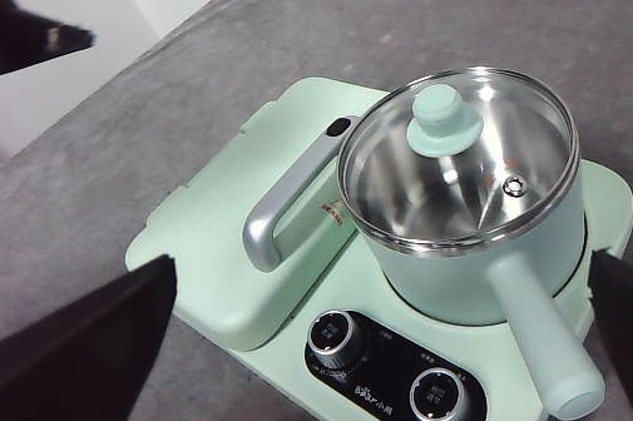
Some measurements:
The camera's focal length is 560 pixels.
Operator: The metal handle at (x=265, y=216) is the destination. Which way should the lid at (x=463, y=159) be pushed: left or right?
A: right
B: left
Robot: B
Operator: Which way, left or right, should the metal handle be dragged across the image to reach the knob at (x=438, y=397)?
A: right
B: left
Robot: A
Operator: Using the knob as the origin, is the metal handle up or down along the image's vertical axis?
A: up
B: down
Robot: A
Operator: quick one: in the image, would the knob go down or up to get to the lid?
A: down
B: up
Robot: B
